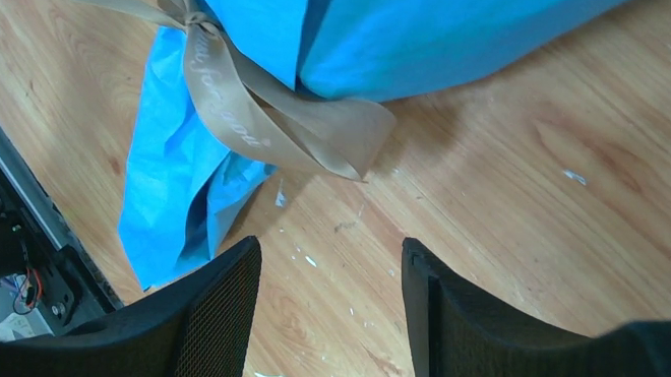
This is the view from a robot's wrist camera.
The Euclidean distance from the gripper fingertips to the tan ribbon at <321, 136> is 42 millimeters.
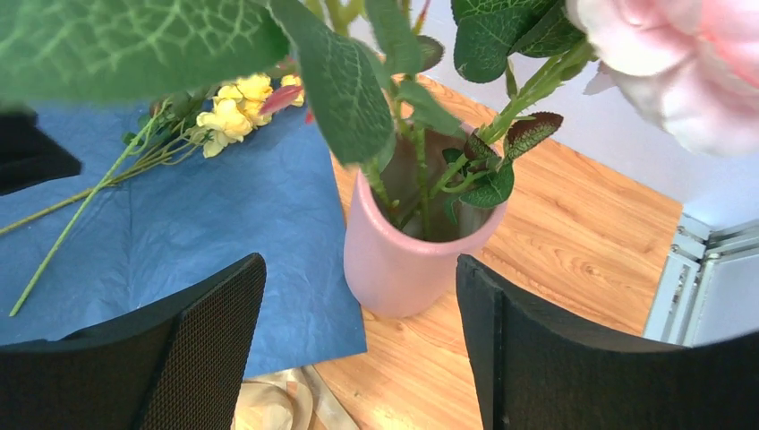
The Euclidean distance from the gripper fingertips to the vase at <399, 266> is 94 millimeters.
